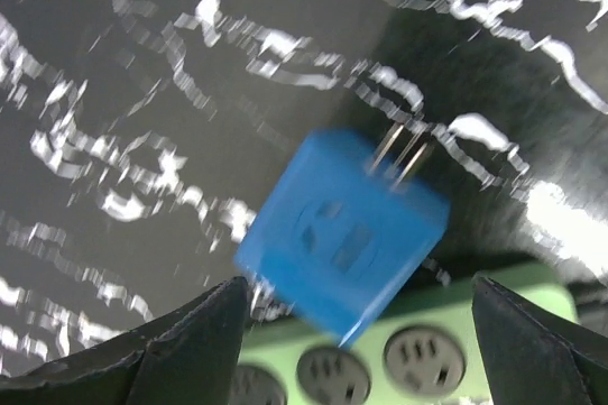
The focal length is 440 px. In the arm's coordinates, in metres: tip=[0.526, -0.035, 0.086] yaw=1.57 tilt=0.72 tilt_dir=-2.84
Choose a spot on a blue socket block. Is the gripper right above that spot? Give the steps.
Blue socket block: pixel (338, 239)
Where the gripper would land: (364, 281)
Gap right in the picture ~ -0.009 m
Gap up in the picture ~ 0.015 m
Picture right, in the arm's axes = (cos(yaw), sin(yaw)) = (cos(1.57), sin(1.57)) = (0.001, 1.000)
Picture up, in the arm's axes = (-sin(yaw), cos(yaw)) = (-1.000, 0.001)
Move = gap right * picture right + gap up * picture up = -0.009 * (0.001, 1.000) + 0.015 * (-1.000, 0.001) = (-0.015, -0.009) m
New position = tip + move = (0.526, -0.035) + (-0.015, -0.009) = (0.511, -0.044) m
Length of the move = sqrt((-0.015)**2 + (-0.009)**2) = 0.017 m
Lined up (within 0.02 m)? 0.017 < 0.02, so yes
